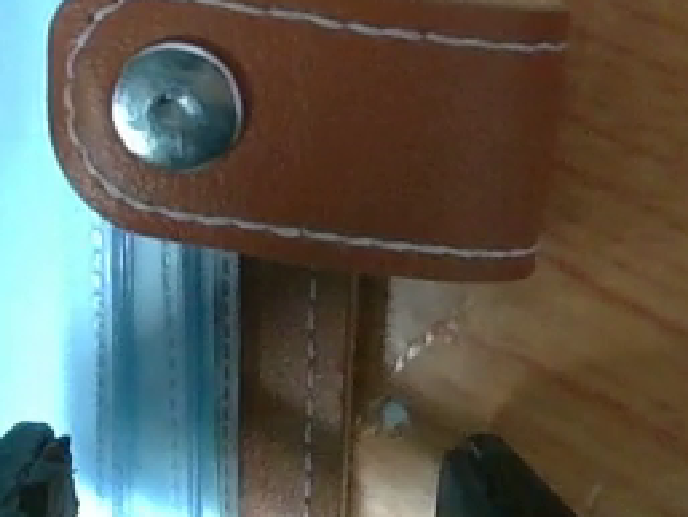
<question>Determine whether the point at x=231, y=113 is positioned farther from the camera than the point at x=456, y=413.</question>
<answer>no</answer>
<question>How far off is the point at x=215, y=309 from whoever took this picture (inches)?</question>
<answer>3.7 in</answer>
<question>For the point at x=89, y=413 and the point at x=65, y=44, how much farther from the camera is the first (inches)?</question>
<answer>1.0 in</answer>
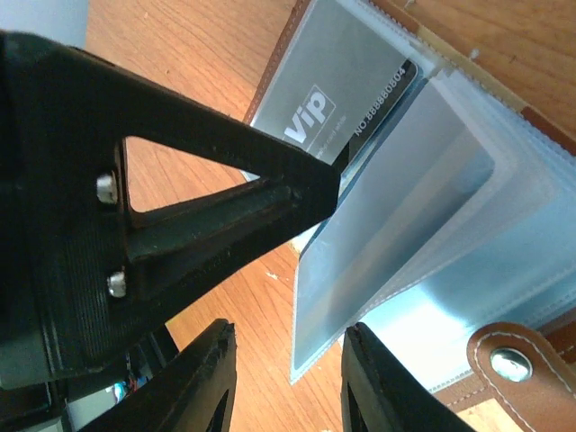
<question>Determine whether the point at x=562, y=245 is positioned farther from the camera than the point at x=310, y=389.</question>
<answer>no</answer>
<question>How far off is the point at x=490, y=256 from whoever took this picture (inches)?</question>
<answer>3.9 in</answer>
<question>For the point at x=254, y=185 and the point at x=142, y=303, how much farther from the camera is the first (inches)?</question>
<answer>1.3 in</answer>
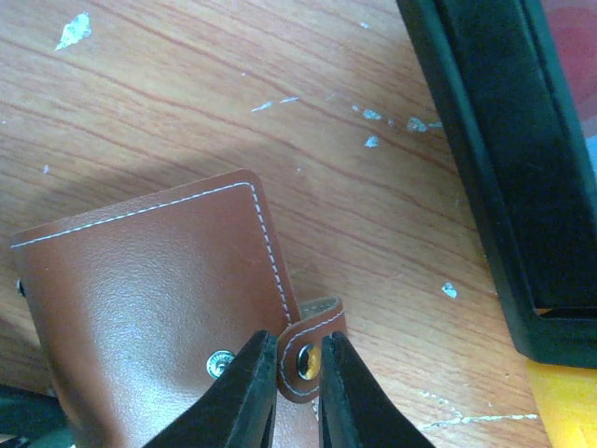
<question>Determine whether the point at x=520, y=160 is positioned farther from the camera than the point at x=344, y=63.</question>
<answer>no</answer>
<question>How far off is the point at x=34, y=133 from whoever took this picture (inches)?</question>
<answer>4.5 in</answer>
